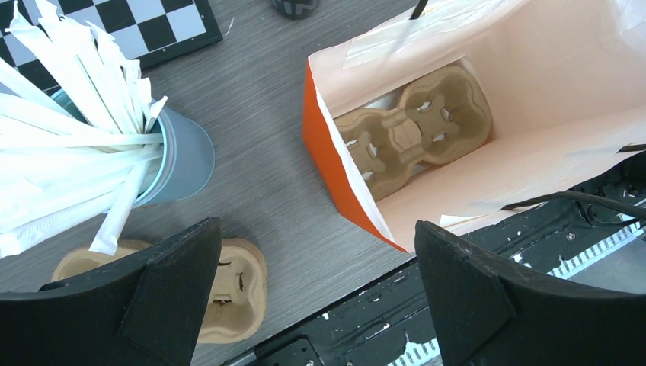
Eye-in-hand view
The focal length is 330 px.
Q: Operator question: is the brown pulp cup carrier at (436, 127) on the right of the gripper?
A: Yes
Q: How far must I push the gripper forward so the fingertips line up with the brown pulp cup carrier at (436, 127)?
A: Approximately 25.3 centimetres
